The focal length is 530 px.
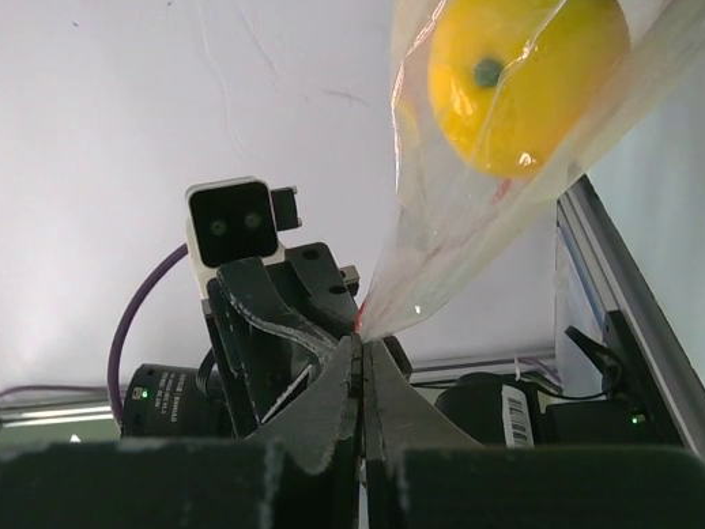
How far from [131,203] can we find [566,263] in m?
0.501

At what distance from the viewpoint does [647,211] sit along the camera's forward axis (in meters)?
0.331

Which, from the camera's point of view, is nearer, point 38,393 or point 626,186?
point 626,186

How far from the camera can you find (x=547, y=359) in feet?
2.409

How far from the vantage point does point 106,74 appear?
1.777 feet

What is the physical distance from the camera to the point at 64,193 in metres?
0.633

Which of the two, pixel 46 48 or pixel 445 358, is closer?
pixel 46 48

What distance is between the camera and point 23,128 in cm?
58.5

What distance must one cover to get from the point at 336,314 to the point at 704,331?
0.189 m

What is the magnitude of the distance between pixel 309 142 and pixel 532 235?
28.0cm

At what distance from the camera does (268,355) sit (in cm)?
23.4

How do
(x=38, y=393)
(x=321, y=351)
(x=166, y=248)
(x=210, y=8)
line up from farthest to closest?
1. (x=38, y=393)
2. (x=166, y=248)
3. (x=210, y=8)
4. (x=321, y=351)

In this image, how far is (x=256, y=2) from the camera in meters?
0.488

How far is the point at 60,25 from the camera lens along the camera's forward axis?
516 millimetres

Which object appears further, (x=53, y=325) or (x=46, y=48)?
(x=53, y=325)

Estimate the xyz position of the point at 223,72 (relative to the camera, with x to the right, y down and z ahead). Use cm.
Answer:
(-12.6, -18.8, 53.0)

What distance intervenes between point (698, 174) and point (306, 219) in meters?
0.437

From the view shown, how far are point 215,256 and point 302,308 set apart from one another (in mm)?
63

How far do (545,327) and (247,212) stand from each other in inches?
21.51

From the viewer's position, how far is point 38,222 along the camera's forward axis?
26.03 inches

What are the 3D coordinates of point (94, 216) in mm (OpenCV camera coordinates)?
(-311, -58, 651)

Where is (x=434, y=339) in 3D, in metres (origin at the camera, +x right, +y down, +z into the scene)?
(0.116, 0.104, 0.742)

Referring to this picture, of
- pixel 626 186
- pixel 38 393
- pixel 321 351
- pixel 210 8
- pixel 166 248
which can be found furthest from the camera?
pixel 38 393
